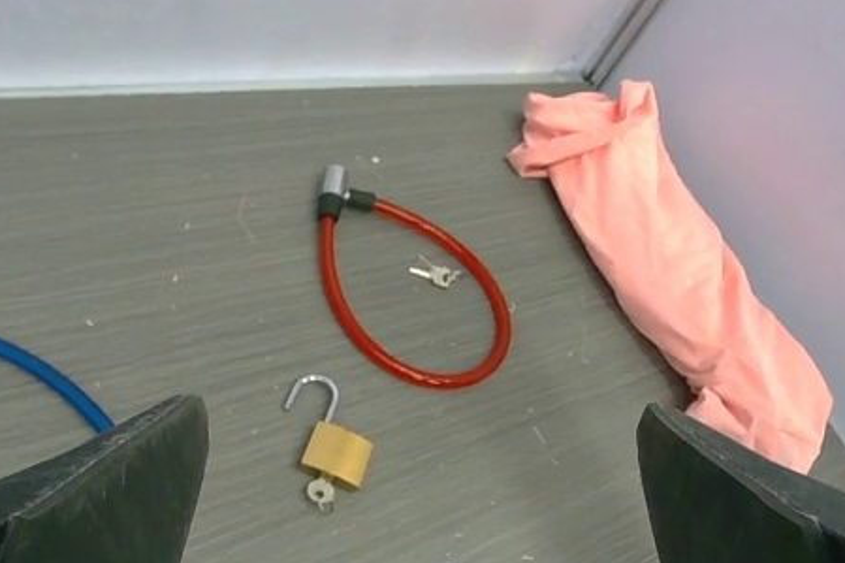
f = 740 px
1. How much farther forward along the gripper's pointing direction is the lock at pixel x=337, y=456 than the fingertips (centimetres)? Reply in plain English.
The approach-axis offset between the TCP and the lock at pixel x=337, y=456 is 19.6cm.
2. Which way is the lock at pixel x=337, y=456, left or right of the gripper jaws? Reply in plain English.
Measured against the claw, the lock at pixel x=337, y=456 lies left.
